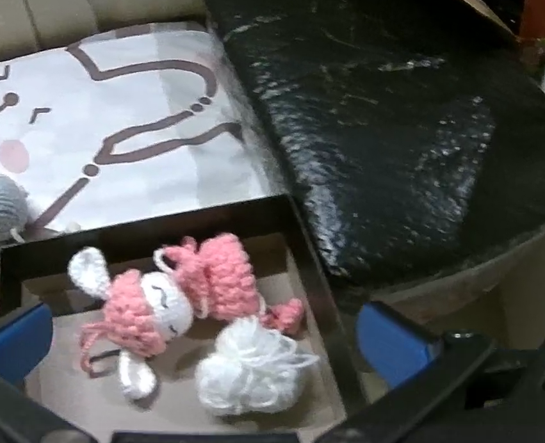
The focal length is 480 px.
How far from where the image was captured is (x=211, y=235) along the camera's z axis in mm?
312

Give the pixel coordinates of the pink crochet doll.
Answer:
(174, 301)

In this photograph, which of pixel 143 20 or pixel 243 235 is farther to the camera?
pixel 143 20

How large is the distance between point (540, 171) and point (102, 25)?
0.44m

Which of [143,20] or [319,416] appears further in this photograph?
[143,20]

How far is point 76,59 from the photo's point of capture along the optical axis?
43.6 cm

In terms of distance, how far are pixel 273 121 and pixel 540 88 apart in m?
0.23

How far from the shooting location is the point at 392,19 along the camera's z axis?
36.6 cm

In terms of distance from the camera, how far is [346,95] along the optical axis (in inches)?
12.98

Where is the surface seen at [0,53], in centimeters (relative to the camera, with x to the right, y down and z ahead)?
(-29.4, -18.4, 43.3)

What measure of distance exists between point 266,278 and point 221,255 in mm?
47

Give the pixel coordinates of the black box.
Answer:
[310, 278]

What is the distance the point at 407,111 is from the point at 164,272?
20.2 centimetres

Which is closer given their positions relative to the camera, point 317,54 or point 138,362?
point 138,362

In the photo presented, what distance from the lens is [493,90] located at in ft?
1.10

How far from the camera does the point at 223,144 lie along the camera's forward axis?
0.40 m

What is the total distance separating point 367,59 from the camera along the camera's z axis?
0.34m

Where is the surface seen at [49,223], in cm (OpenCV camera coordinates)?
(-17.8, 0.3, 35.2)

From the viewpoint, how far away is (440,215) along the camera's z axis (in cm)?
29.2
